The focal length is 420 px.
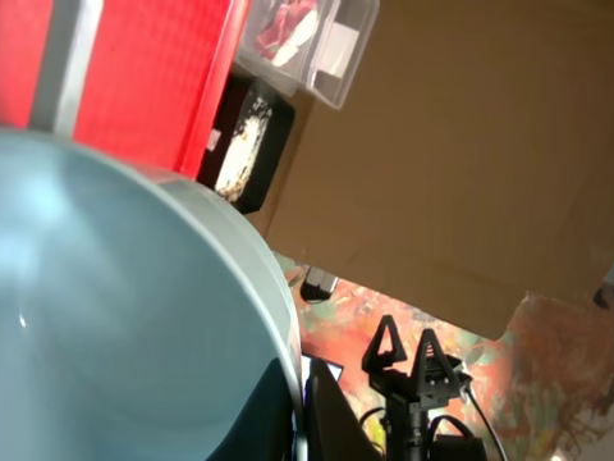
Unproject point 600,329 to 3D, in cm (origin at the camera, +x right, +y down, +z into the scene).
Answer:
(159.1, 53.8, 224.6)

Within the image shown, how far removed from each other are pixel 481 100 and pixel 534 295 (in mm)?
471

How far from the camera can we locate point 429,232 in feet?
3.305

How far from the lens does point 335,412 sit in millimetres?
67

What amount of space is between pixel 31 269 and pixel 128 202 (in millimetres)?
36

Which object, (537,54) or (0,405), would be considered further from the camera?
(537,54)

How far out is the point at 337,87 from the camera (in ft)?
2.361

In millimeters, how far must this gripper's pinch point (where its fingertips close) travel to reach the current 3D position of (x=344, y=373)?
2633

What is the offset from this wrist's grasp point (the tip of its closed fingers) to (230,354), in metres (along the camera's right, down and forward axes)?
(-0.020, 0.002, 0.027)

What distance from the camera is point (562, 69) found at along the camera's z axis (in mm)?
885

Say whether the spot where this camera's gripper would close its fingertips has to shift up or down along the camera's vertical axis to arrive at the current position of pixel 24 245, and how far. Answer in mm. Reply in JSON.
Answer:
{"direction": "up", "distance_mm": 30}

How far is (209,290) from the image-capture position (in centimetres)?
11.7

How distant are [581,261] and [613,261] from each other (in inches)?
2.56

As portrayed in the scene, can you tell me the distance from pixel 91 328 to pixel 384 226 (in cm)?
93.8

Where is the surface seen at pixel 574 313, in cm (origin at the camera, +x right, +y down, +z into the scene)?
(146.0, 45.0, 225.9)

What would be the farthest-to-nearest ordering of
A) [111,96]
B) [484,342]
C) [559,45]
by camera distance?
[484,342] > [559,45] > [111,96]

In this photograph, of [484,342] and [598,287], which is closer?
[598,287]

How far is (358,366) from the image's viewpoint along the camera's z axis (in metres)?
2.547

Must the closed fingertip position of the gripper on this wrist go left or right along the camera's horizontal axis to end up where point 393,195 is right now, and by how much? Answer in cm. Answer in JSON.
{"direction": "right", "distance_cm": 21.1}

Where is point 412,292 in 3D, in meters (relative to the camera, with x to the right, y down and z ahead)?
(0.264, 0.156, 1.045)

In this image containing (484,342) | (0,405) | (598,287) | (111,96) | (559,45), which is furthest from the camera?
(484,342)

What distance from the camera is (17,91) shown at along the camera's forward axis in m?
0.225

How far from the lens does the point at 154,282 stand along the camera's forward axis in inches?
4.71

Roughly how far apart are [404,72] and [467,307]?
583 mm

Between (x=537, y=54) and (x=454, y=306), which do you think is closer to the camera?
(x=537, y=54)

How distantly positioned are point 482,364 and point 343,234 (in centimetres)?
179.9

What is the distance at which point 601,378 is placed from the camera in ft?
7.475
